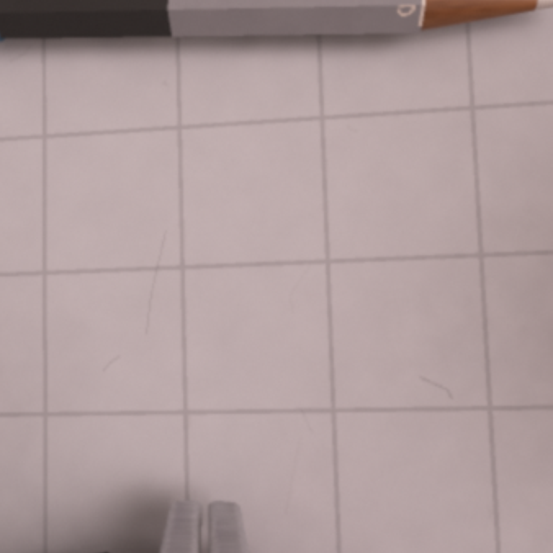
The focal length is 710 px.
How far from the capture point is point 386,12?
118 mm

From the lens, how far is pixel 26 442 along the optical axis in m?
0.12

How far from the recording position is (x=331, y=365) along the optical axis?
12.1cm

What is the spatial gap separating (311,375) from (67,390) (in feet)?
0.14

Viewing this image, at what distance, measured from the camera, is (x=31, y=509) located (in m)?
0.12

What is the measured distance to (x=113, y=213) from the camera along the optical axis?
0.13 meters

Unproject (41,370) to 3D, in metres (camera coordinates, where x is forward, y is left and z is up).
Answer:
(0.123, 0.042, -0.017)

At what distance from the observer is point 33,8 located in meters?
0.12

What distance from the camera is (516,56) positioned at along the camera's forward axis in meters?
0.13

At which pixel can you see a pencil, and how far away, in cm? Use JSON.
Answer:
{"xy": [226, 5], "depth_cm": 11.9}

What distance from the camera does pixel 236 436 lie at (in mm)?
121

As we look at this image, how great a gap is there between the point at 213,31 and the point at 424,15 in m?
0.04

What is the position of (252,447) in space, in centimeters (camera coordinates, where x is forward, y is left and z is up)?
(12.0, 0.4, -2.9)
